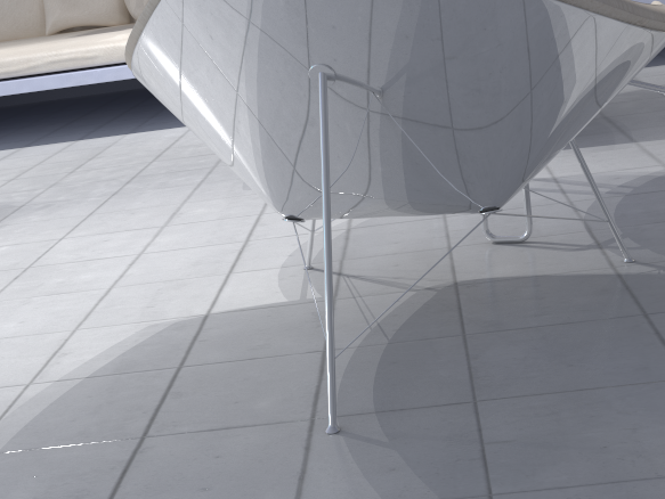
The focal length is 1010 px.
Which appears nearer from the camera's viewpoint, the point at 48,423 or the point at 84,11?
the point at 48,423

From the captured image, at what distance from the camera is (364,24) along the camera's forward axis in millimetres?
1309

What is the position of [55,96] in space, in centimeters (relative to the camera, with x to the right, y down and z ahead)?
(-173, -96, 635)

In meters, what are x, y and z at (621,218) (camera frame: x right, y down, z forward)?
(0.62, -0.07, 2.15)

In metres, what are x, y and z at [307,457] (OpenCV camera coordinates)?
(-0.03, 0.27, 1.32)

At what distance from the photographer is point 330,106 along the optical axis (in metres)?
1.43

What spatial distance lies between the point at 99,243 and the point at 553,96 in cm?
151

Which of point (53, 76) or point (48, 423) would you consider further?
point (53, 76)

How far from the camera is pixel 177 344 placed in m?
1.80

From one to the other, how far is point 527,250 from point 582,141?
103 centimetres

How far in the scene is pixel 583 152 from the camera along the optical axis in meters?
2.81

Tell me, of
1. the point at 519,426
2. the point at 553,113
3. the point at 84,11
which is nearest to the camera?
the point at 519,426

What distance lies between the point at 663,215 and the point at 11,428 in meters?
1.36

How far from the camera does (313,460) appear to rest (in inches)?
51.5

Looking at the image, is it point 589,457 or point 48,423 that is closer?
point 589,457

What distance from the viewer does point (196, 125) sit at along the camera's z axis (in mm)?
1620

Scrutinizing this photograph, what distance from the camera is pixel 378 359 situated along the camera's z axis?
62.9 inches

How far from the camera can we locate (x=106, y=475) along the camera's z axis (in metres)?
1.36

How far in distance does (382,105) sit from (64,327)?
2.94 ft

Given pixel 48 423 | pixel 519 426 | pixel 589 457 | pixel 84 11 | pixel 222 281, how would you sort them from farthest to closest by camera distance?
pixel 84 11
pixel 222 281
pixel 48 423
pixel 519 426
pixel 589 457

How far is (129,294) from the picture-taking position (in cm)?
213

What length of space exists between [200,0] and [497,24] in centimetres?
40

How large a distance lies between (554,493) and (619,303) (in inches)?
23.8
